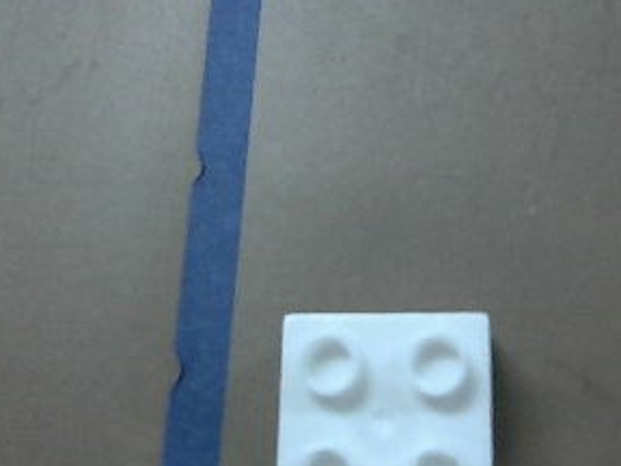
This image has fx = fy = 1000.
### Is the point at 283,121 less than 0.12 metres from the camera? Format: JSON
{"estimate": false}

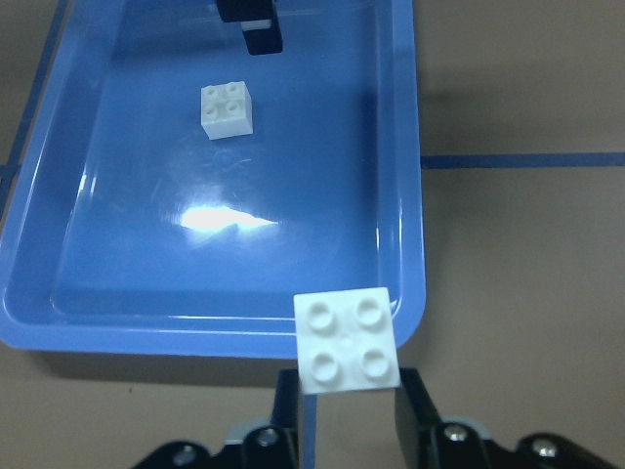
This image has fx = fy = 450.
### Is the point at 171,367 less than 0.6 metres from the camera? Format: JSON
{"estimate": true}

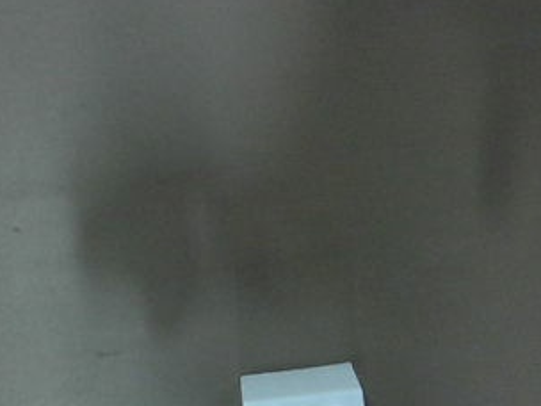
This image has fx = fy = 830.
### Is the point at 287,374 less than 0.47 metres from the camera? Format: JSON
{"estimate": true}

